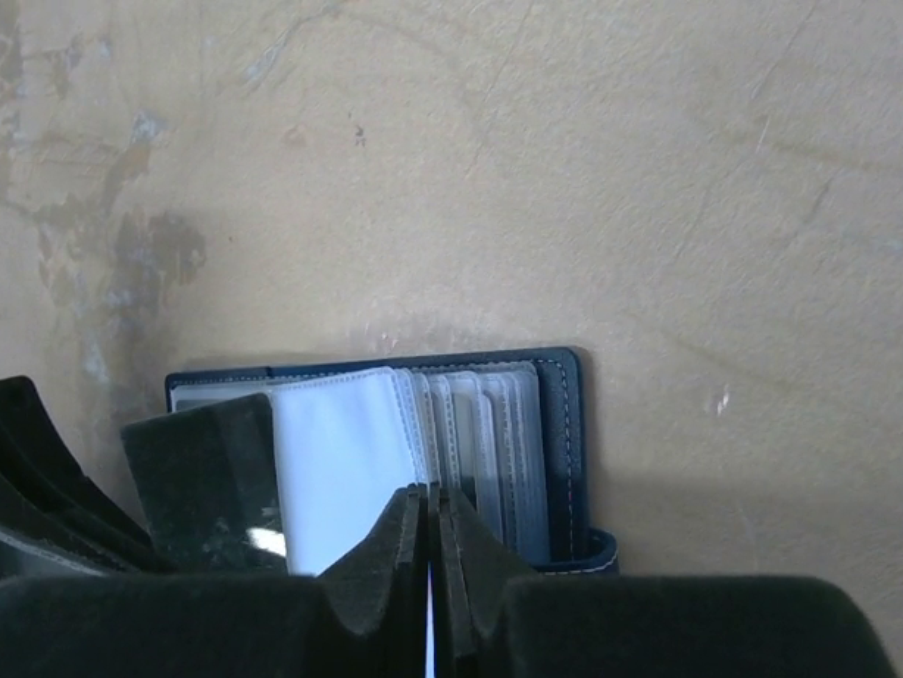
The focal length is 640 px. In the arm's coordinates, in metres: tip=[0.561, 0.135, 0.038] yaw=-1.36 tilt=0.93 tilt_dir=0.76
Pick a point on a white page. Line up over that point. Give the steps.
White page: at (334, 456)
Where the gripper would land: (485, 498)
Offset right in the picture ≈ -0.039 m
Offset up in the picture ≈ 0.009 m
Picture right, in the arm's axes = (cos(yaw), sin(yaw)) = (cos(-1.36), sin(-1.36)) = (0.209, -0.978)
Picture up, in the arm's axes = (-sin(yaw), cos(yaw)) = (0.978, 0.209)
Move = offset right × picture right + offset up × picture up = -0.039 × (0.209, -0.978) + 0.009 × (0.978, 0.209) = (0.001, 0.040) m
Goal = tip + move = (0.561, 0.135) + (0.001, 0.040) = (0.562, 0.175) m
Length of the move = √(0.001² + 0.040²) = 0.040 m
Lined up already (within 0.02 m)? 0.040 ≥ 0.02, so no
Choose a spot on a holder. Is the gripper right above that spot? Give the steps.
Holder: at (564, 441)
Where the gripper would land: (485, 498)
Offset right in the picture ≈ 0.023 m
Offset up in the picture ≈ 0.016 m
Picture right, in the arm's axes = (cos(yaw), sin(yaw)) = (cos(-1.36), sin(-1.36)) = (0.209, -0.978)
Picture up, in the arm's axes = (-sin(yaw), cos(yaw)) = (0.978, 0.209)
Move = offset right × picture right + offset up × picture up = 0.023 × (0.209, -0.978) + 0.016 × (0.978, 0.209) = (0.020, -0.019) m
Goal = tip + move = (0.561, 0.135) + (0.020, -0.019) = (0.581, 0.116) m
Length of the move = √(0.020² + (-0.019)²) = 0.028 m
Lined up (within 0.02 m)? 0.028 ≥ 0.02, so no
